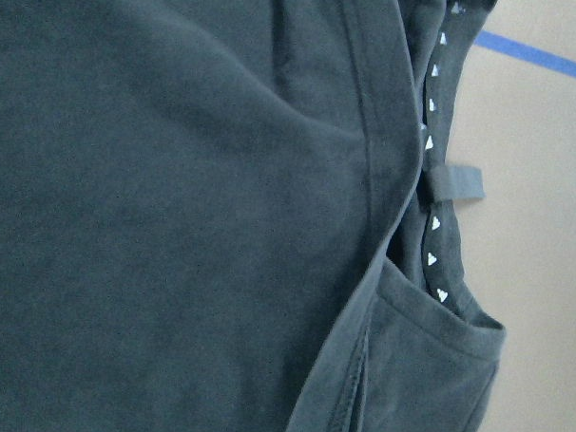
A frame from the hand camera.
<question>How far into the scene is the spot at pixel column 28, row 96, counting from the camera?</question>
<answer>15.4 cm</answer>
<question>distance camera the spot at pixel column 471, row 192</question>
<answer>22.1 cm</answer>
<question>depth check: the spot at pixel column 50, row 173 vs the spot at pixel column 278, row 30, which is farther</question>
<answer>The spot at pixel column 278, row 30</answer>
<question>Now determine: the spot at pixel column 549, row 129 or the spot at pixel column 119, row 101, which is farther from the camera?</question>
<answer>The spot at pixel column 549, row 129</answer>
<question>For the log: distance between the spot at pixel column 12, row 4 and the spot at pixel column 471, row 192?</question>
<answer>21.1 cm</answer>
